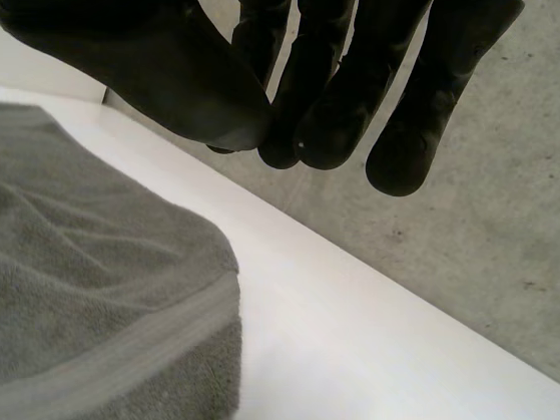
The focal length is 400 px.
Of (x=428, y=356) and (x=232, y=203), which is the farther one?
(x=232, y=203)

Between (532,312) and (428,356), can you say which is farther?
(532,312)

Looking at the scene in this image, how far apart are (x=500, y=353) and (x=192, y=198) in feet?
1.729

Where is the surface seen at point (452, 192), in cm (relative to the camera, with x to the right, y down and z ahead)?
(27.7, -2.8, 63.9)

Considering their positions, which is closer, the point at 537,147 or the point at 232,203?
the point at 537,147

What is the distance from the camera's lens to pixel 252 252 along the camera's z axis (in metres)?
0.559

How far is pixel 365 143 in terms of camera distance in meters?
0.698

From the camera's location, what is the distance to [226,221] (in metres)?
0.612

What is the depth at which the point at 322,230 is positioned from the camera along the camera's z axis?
2.449 feet

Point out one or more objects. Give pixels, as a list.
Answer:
- towel (75, 302)

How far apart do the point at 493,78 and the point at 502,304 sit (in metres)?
0.347

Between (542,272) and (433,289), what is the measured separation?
0.158m

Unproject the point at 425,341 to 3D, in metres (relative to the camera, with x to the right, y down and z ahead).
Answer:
(0.194, 0.175, 0.535)

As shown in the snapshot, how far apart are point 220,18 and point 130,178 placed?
1.433 feet

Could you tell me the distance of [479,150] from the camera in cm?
61.5

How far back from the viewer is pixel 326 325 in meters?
0.476

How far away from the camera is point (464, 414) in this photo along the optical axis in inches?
16.63

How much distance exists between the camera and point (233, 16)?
0.798m
